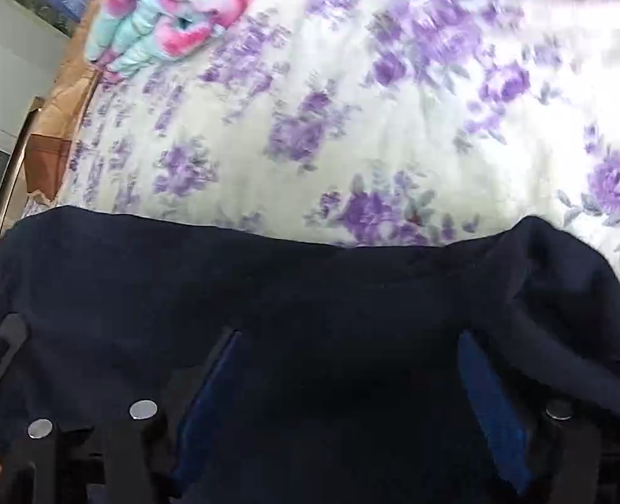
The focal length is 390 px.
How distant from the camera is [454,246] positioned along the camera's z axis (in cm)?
12.7

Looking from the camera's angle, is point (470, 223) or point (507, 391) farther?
point (470, 223)

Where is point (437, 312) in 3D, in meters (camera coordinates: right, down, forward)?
(0.041, 0.020, 0.120)

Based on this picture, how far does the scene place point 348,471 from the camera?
115mm

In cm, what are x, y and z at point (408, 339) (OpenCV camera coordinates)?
(3.2, 2.9, 12.3)

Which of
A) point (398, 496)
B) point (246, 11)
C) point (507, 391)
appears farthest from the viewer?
point (246, 11)

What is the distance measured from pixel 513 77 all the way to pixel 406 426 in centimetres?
13.8

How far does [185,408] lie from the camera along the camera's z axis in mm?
79

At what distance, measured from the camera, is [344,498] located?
4.35 inches

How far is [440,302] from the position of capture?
0.394 feet

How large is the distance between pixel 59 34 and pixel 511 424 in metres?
1.874

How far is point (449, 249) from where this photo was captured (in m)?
0.127

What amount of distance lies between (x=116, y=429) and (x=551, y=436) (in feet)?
0.300

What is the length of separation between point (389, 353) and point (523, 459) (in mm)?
68

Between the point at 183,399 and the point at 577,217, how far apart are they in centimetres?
13.0

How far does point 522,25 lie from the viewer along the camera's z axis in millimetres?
126

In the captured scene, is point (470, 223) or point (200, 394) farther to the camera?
point (470, 223)

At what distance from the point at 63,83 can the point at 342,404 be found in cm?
74.4

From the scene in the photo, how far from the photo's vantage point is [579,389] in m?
0.075

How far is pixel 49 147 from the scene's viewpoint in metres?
0.547

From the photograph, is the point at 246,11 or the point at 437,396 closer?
the point at 437,396

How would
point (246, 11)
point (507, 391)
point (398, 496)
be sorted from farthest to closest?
point (246, 11) → point (398, 496) → point (507, 391)

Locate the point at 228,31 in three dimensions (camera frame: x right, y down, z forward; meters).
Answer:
(-0.071, -0.177, 0.271)
